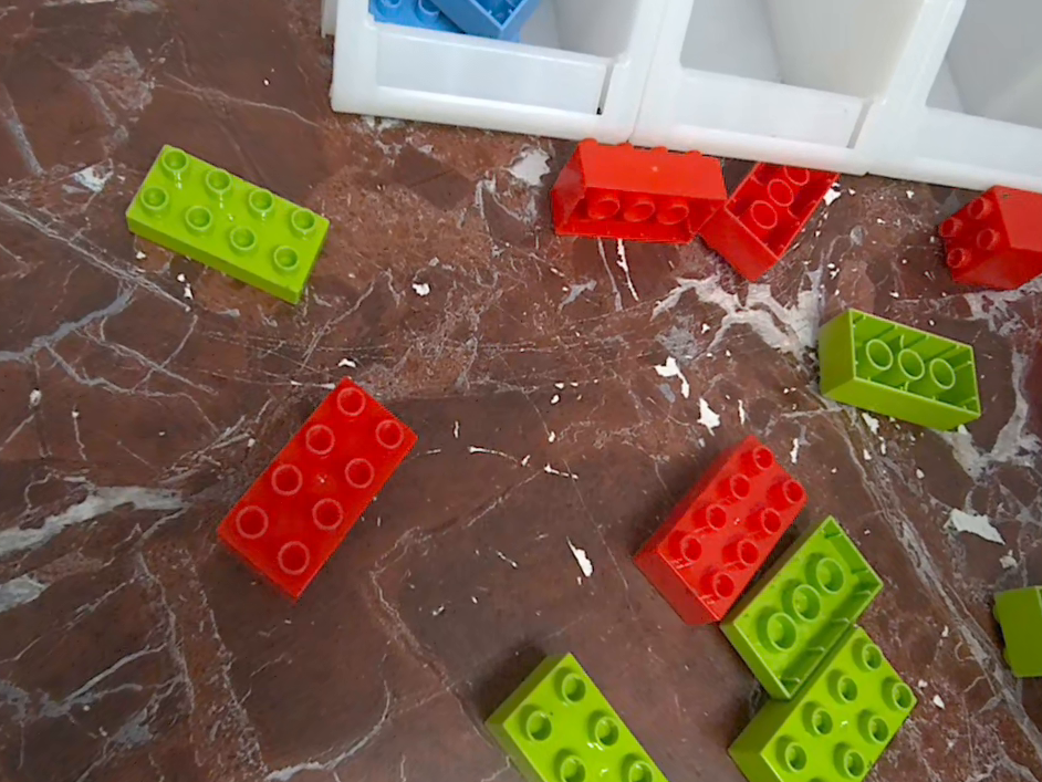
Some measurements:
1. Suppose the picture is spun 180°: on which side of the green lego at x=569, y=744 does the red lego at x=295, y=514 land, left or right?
right
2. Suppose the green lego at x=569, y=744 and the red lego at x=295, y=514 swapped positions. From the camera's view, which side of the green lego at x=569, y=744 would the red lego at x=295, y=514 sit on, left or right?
right
